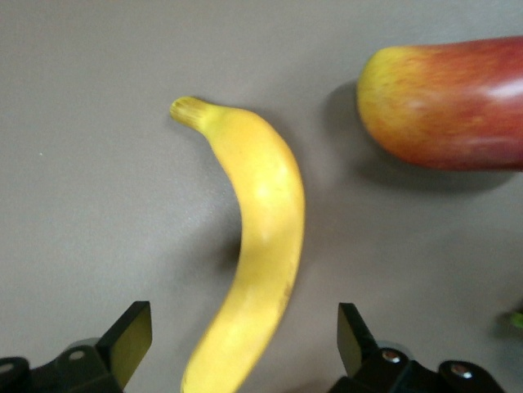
- remaining stroke from the jaw tips to the banana: 0.5in.
- the apple vertical offset from gripper line, end-effector frame: Up by 4.2in.
- hand lateral shift for the apple: Right by 3.6in.
- finger alignment to the banana: Right by 0.3in and up by 3.3in.
